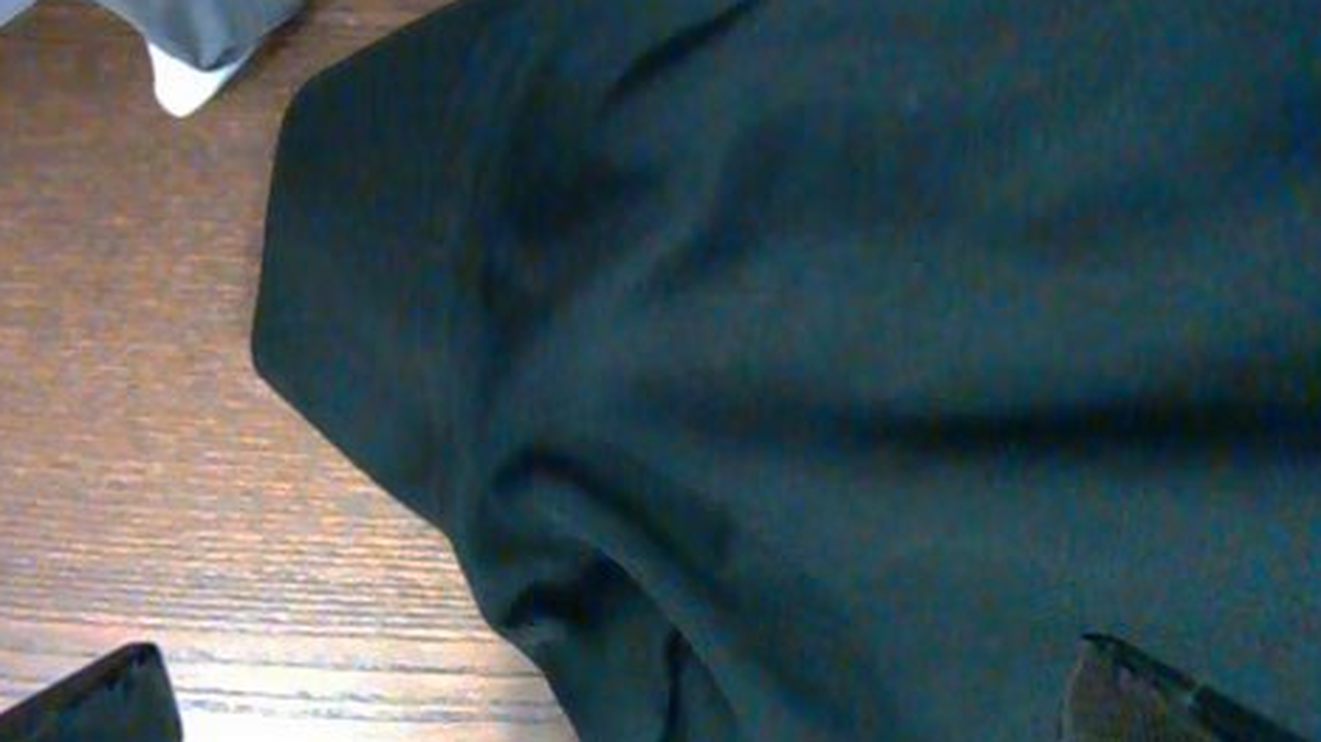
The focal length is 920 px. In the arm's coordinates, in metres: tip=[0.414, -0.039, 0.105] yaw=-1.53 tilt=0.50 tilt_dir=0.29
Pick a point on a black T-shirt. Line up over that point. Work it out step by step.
Black T-shirt: at (896, 277)
Where the gripper would land: (688, 532)
Offset right in the picture: about 0.045 m
Offset up in the picture: about 0.057 m
Picture right, in the arm's axes = (cos(yaw), sin(yaw)) = (cos(-1.53), sin(-1.53)) = (0.041, -0.999)
Picture up, in the arm's axes = (-sin(yaw), cos(yaw)) = (0.999, 0.041)
Move = offset right * picture right + offset up * picture up = 0.045 * (0.041, -0.999) + 0.057 * (0.999, 0.041) = (0.059, -0.043) m
New position = tip + move = (0.414, -0.039) + (0.059, -0.043) = (0.473, -0.082) m
Distance to move = sqrt(0.059^2 + (-0.043)^2) = 0.073 m
Lined up before the move (within 0.02 m)? 0.073 >= 0.02, so no
